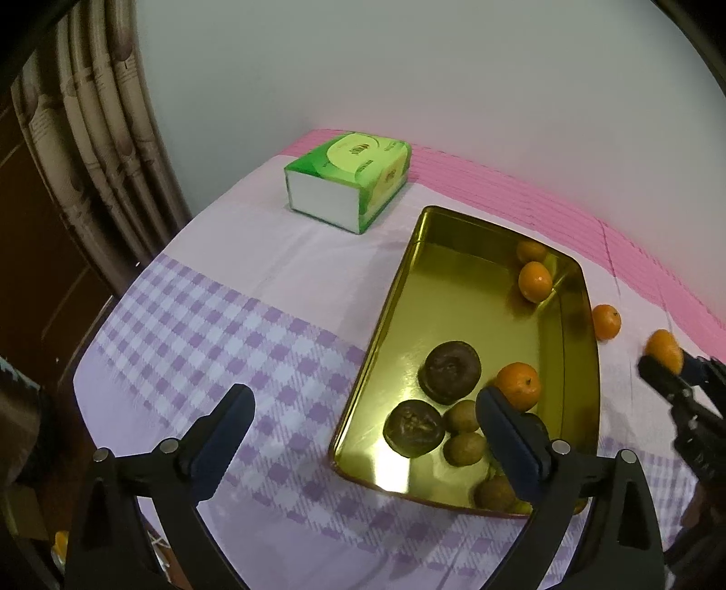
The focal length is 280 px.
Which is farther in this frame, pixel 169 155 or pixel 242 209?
pixel 169 155

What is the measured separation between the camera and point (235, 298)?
23.3 cm

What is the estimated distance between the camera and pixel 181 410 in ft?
0.572

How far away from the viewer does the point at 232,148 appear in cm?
58.7

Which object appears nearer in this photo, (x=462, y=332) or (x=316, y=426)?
(x=316, y=426)

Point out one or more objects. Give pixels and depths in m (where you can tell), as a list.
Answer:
- green tissue pack (349, 179): 0.242 m
- curtain (105, 135)
- gold metal tray (386, 312): 0.180 m

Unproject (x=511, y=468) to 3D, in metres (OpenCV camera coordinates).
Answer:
(0.049, 0.053, 0.071)

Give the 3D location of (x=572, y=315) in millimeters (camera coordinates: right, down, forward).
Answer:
(200, 8, 212)

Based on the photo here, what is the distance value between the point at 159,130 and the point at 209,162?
0.280 m

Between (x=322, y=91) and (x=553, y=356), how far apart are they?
0.545 meters

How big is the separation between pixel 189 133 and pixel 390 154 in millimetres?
707

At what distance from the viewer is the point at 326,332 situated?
0.216 m

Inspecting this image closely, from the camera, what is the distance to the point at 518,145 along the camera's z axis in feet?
1.129

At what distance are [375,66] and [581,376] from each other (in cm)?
50.8

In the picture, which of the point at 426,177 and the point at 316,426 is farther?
the point at 426,177

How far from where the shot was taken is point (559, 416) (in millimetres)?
180

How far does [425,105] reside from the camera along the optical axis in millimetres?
363

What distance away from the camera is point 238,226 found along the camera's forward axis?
0.950 ft
